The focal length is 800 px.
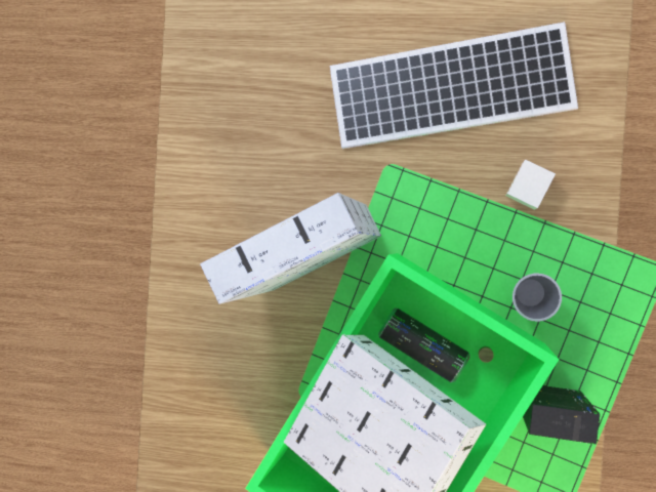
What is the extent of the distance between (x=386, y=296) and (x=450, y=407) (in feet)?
0.904

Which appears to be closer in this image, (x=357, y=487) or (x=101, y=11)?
(x=357, y=487)

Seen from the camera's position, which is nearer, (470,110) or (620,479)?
(470,110)

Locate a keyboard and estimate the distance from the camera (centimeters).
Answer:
(454, 86), 121.6 centimeters

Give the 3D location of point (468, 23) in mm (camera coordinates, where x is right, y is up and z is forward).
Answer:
(216, 341, 1229)

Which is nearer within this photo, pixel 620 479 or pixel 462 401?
pixel 462 401

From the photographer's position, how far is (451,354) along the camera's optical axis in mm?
1182

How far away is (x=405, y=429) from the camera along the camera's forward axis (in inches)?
39.78

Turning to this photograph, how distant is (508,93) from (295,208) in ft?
1.214

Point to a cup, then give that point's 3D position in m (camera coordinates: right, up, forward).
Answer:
(537, 296), at (0.315, -0.076, 1.210)

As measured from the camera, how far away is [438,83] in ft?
4.012

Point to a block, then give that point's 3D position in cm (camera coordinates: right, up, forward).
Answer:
(530, 185), at (29.3, 8.8, 116.3)

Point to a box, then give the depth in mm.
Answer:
(563, 415), 1046 mm

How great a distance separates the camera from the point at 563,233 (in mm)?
1207

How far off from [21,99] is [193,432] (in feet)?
4.387

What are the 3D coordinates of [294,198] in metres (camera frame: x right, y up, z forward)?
(-0.053, 0.075, 1.273)

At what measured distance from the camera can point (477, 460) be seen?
1.094 metres

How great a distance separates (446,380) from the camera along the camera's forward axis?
123.3 centimetres

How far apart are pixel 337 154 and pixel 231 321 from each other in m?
0.317

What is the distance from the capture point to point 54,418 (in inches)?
87.64

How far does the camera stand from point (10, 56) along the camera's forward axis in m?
2.244
